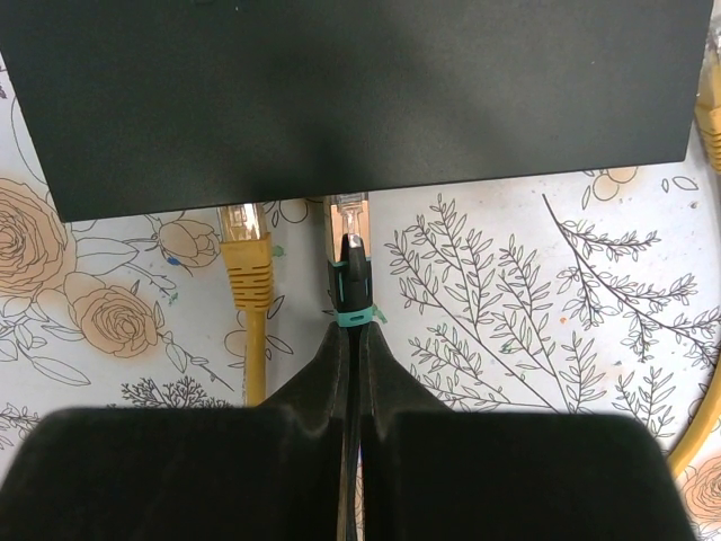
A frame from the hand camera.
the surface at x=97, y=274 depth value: 14.2 centimeters
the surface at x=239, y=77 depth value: 9.6 centimeters
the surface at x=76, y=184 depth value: 10.4 centimeters
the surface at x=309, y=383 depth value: 9.1 centimeters
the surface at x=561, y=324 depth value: 15.5 centimeters
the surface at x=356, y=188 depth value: 11.0 centimeters
